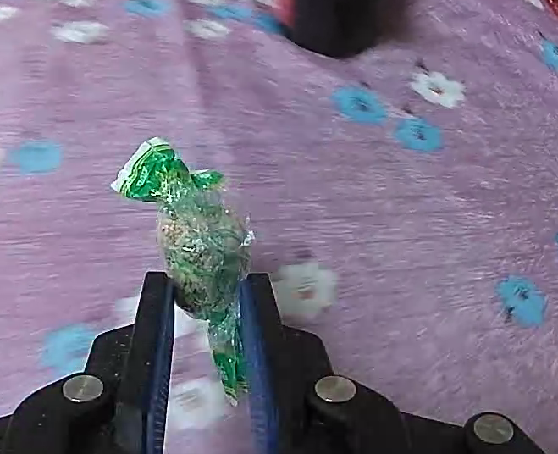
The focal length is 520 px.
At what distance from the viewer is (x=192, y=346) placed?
0.172m

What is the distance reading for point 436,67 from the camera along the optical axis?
0.847 feet

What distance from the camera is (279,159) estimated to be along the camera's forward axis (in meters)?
0.218

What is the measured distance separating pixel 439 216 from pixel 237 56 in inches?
4.88

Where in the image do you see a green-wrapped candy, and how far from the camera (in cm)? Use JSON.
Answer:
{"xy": [201, 245], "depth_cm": 11.8}

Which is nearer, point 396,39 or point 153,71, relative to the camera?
point 153,71

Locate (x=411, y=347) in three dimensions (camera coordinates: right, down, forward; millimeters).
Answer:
(48, 44, 180)

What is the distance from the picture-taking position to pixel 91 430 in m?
0.075

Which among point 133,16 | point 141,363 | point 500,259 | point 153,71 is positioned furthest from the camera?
point 133,16

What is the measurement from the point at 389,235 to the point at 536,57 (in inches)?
6.00

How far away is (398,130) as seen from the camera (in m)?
0.234

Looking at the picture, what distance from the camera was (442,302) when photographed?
0.625 ft

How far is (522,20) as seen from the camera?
0.270 meters

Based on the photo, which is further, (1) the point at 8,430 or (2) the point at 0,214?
(2) the point at 0,214

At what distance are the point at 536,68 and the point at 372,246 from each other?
15.9 cm

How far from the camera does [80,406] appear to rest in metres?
0.076

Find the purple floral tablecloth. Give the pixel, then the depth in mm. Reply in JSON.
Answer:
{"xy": [379, 160], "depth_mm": 224}

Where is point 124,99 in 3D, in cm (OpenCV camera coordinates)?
(-7.1, -5.8, 22.7)

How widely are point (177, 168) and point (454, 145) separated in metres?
0.152
